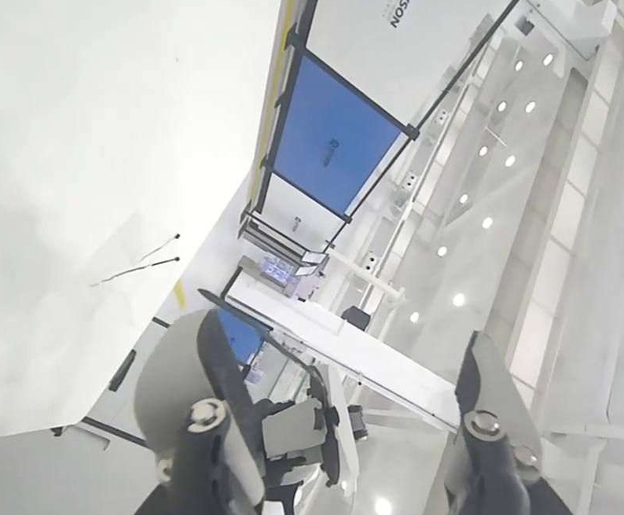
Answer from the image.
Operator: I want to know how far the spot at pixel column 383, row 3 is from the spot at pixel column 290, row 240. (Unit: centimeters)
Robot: approx 195.0 cm
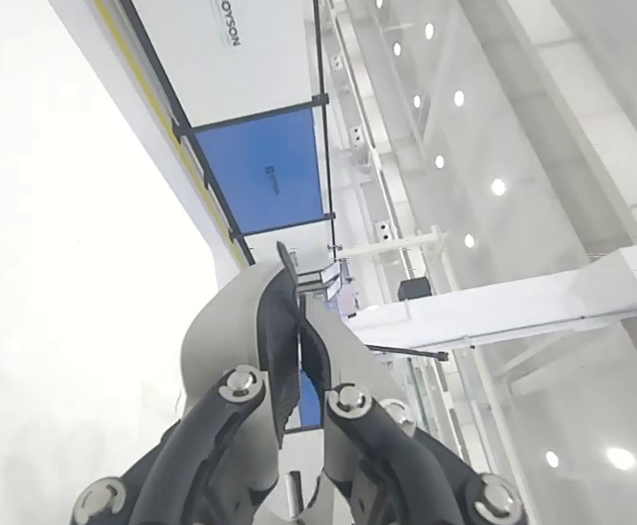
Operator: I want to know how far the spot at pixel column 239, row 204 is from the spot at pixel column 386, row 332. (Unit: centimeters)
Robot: approx 164.4 cm
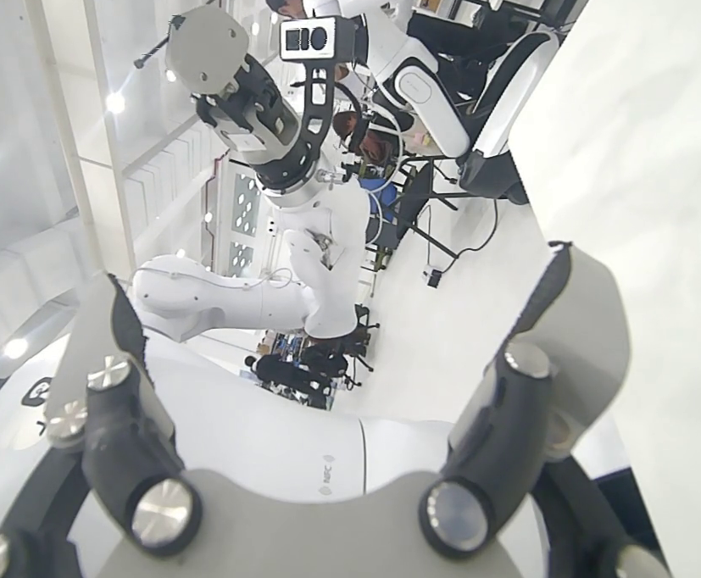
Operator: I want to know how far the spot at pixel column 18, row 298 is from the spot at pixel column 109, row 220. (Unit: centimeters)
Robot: approx 101.3 cm
